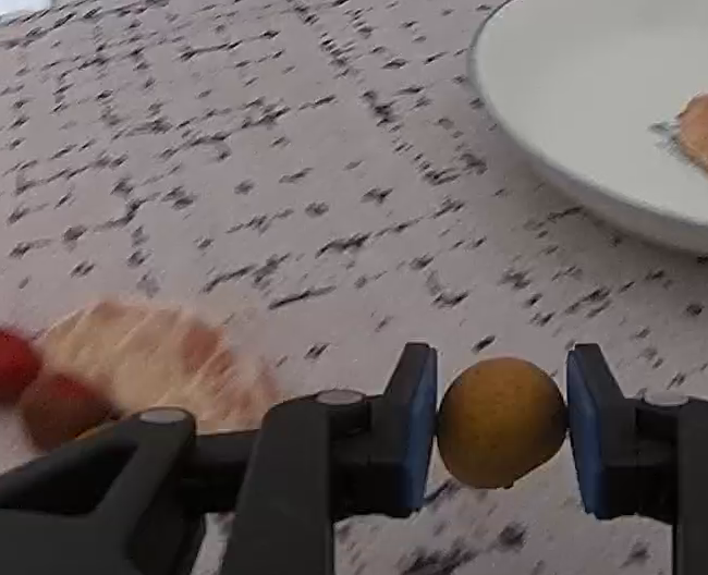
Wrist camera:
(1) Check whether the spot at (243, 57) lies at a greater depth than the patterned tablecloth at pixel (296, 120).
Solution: yes
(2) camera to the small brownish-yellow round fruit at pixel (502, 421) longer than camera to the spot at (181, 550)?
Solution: yes
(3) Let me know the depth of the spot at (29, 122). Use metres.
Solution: 0.356 m
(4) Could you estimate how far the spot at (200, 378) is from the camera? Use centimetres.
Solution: 22.0 cm
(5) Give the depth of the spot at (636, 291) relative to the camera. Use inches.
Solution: 9.8 in
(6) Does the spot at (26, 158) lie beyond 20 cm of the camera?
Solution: yes
